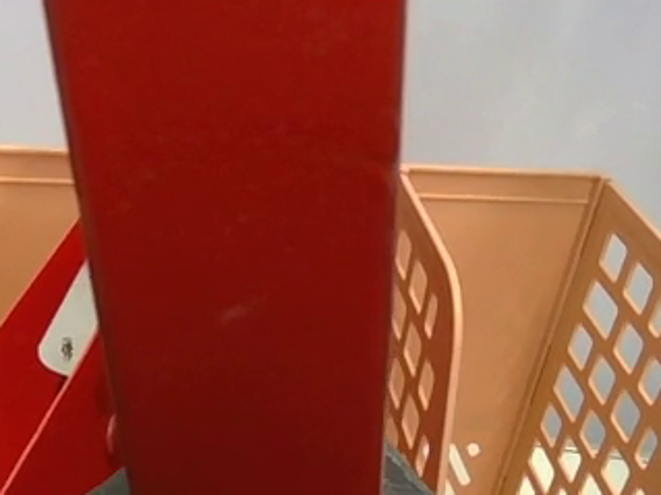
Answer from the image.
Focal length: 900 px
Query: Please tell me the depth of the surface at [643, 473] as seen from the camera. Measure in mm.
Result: Around 309 millimeters.
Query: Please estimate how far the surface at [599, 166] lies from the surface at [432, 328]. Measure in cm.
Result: Approximately 34.6 centimeters.
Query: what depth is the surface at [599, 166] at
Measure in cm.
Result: 59.2 centimeters, roughly.
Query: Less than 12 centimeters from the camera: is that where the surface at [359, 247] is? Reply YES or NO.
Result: YES
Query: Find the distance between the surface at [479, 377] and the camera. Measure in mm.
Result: I'd say 386 millimeters.
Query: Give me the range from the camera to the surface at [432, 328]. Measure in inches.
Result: Maybe 11.3 inches.
